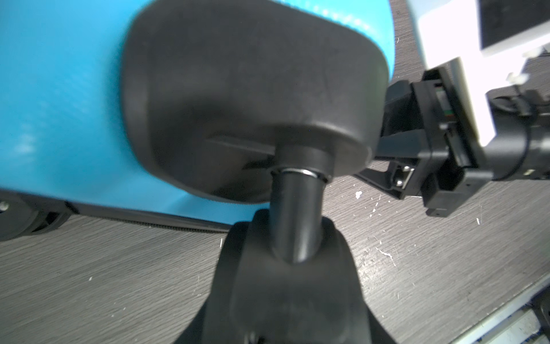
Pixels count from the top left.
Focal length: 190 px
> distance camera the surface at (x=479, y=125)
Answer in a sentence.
From the look of it, the surface at (x=479, y=125) is 117mm from the camera.
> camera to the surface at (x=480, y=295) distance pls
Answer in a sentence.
From the look of it, the surface at (x=480, y=295) is 255mm from the camera.
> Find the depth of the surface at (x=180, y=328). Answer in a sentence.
The surface at (x=180, y=328) lies at roughly 200mm from the camera.
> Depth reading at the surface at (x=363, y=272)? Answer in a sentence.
The depth of the surface at (x=363, y=272) is 240mm.
